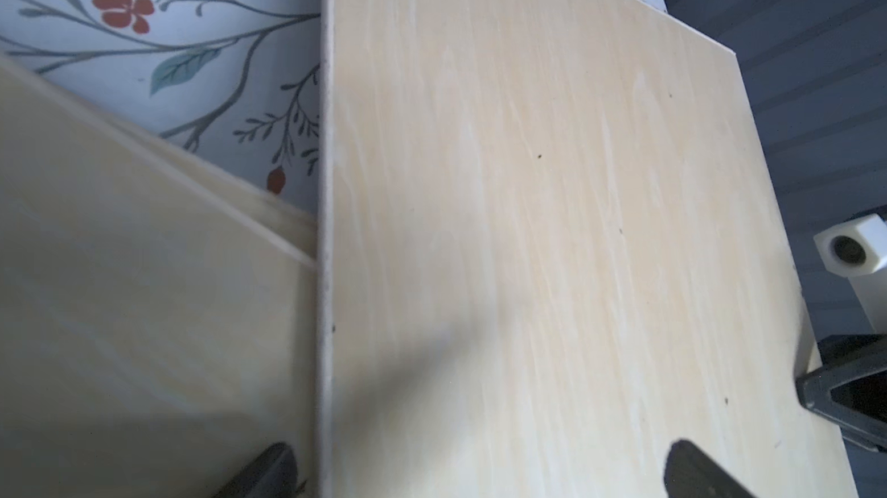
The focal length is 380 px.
Q1. Side of the board at pixel (563, 316) with respect to the end effector: left or right?
A1. right

Q2. Looking down the gripper's axis, how far ahead of the tips is the board at pixel (563, 316), in centimeters?
A2. approx. 6.3 centimetres

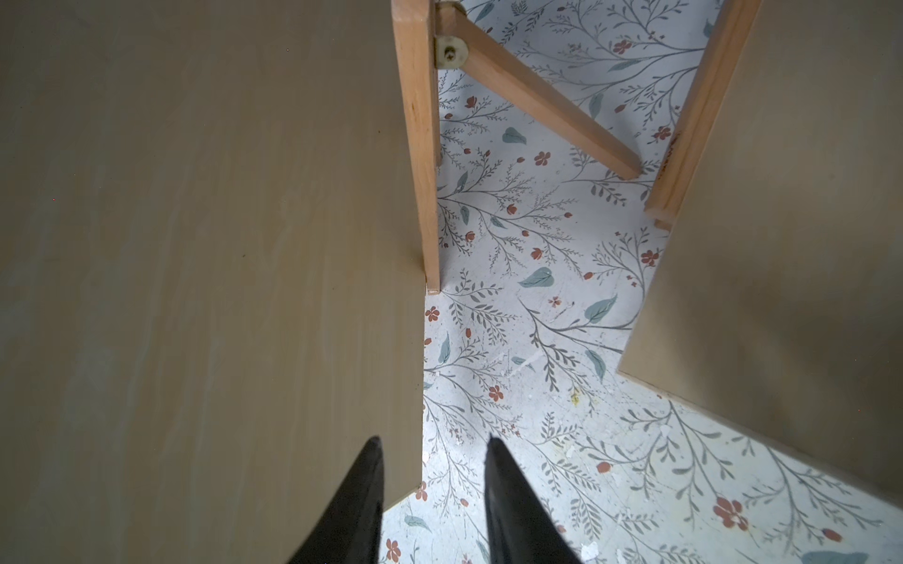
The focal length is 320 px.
Q3. Side of the light plywood board at pixel (769, 330) with respect to the end effector: left or right?
A3. right

Q4. Looking down the gripper's axis, how far ahead of the tips is the wooden strip at pixel (490, 63), in centimeters?
A4. approx. 13.3 centimetres

